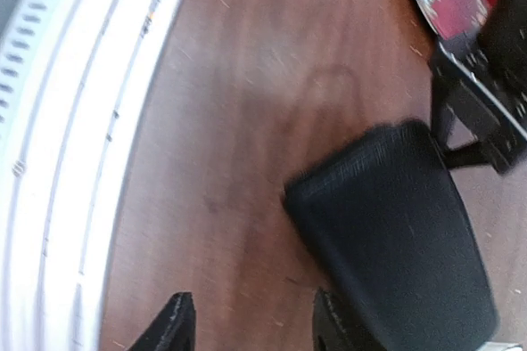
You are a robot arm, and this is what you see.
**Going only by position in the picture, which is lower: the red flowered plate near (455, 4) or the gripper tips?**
the gripper tips

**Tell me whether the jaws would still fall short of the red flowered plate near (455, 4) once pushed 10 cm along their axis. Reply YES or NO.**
YES

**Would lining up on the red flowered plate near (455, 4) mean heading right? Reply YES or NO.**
YES

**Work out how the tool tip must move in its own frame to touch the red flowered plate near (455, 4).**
right: 20.5 cm, then up: 12.3 cm, then forward: 20.7 cm

